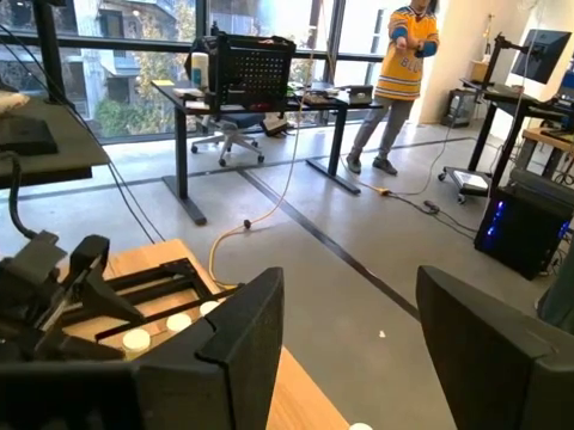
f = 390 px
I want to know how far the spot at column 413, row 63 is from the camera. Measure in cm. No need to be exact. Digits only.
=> 306
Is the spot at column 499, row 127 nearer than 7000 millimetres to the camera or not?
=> Yep
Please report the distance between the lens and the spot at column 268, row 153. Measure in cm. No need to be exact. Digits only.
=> 388
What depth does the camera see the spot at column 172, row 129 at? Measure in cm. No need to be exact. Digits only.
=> 388
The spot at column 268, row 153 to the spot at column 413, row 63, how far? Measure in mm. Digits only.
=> 1581
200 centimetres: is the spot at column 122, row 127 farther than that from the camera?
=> Yep
